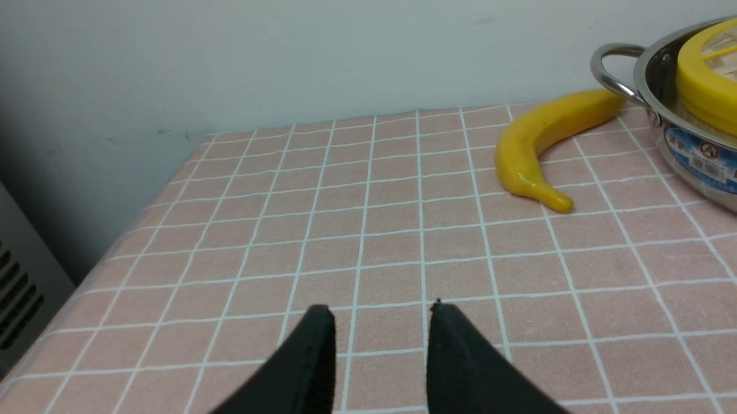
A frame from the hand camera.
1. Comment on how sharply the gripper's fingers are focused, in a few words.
Blurry and out of focus
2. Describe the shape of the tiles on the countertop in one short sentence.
The tiles are square and laid out in a regular grid.
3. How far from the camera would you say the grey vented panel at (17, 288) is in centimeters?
54.2
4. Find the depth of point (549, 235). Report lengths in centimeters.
36.0
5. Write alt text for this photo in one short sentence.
A yellow banana lies on a tiled counter beside a metal pot, with dark gripper fingers in the foreground.
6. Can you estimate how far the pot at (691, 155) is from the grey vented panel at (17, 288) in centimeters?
62.0
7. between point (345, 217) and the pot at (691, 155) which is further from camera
point (345, 217)
